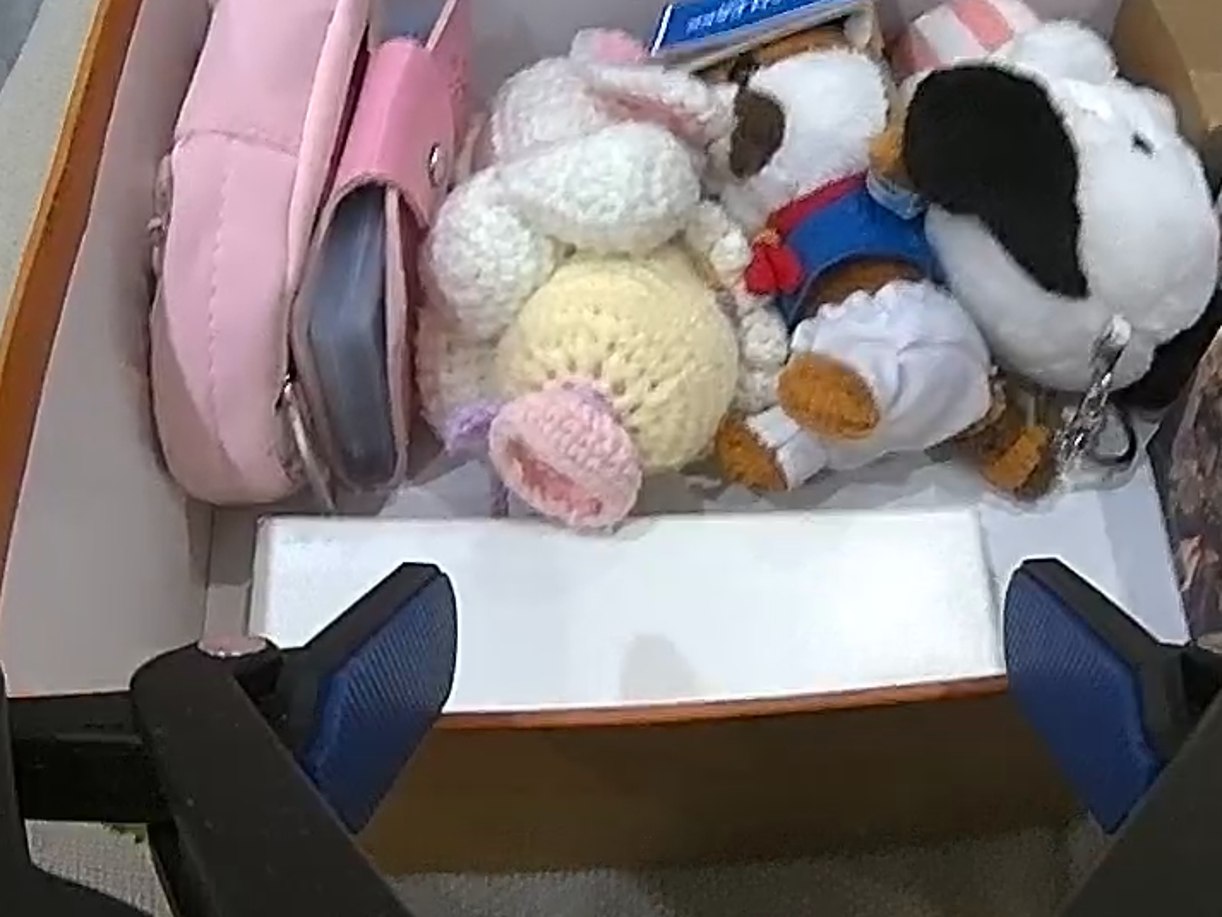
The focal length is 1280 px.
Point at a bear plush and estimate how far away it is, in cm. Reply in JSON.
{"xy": [835, 271], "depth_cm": 27.4}
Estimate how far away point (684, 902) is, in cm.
23.0
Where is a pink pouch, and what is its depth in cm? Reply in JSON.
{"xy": [252, 237], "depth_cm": 23.4}
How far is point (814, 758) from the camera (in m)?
0.184
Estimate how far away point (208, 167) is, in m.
0.235
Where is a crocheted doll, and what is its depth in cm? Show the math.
Pixel: (593, 271)
Endpoints: (511, 490), (713, 87)
Size in the image = √((713 − 511)² + (490 − 87)²) = 451 px
Real size ≈ 9.1 cm
Distance from the camera = focal length × real size / size in the image = 1280 × 9.1 / 451 = 25.8 cm
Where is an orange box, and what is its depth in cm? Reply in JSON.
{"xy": [47, 252], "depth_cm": 19.5}
